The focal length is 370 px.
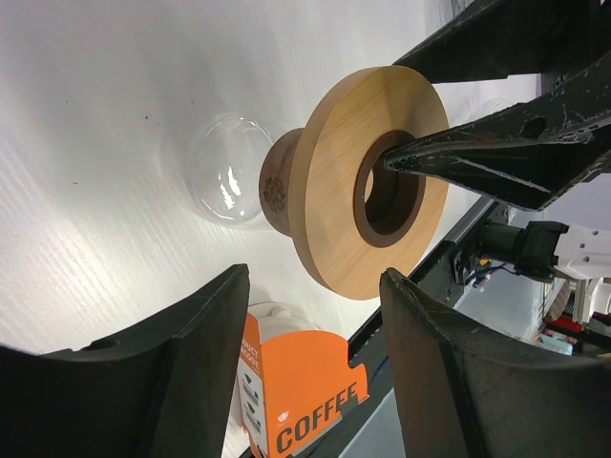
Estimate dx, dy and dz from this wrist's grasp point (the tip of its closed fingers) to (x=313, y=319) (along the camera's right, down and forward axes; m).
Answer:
(0.002, 0.076, 0.247)

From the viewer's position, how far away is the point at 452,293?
61.3cm

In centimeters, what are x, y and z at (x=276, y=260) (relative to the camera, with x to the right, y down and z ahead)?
(-3.1, 2.8, 34.2)

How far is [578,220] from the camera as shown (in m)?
0.827

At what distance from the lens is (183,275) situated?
0.281 metres

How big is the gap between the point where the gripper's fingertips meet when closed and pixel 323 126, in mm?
61

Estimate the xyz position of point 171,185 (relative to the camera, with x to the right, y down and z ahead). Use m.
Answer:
(-0.097, -0.031, 0.260)

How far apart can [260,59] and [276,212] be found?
135 mm

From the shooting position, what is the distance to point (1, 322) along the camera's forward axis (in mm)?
210

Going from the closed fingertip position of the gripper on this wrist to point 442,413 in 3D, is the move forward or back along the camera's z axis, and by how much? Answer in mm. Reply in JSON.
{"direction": "back", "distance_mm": 72}

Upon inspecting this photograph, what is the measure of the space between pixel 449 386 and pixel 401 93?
5.67 inches

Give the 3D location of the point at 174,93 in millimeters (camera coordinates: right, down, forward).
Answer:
(-91, -90, 247)

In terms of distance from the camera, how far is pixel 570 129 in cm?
12.1

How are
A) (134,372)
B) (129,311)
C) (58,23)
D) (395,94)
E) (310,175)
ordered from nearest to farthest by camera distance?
(134,372) < (310,175) < (395,94) < (58,23) < (129,311)

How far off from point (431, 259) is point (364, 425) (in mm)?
255

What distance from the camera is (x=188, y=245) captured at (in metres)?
0.279

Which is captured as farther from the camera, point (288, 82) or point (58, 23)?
point (288, 82)

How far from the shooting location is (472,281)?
26.17 inches

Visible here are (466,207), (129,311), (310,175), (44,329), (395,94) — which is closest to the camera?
(310,175)

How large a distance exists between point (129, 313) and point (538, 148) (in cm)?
26.3

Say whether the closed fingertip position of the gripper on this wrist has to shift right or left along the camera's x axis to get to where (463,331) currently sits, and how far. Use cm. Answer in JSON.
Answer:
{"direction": "right", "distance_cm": 3.4}

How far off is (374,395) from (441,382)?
480 millimetres

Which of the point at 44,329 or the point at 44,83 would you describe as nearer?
the point at 44,83

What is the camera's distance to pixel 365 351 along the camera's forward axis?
0.477 metres

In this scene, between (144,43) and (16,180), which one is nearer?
(16,180)

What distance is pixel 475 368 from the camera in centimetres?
6.1

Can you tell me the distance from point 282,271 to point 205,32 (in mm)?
204
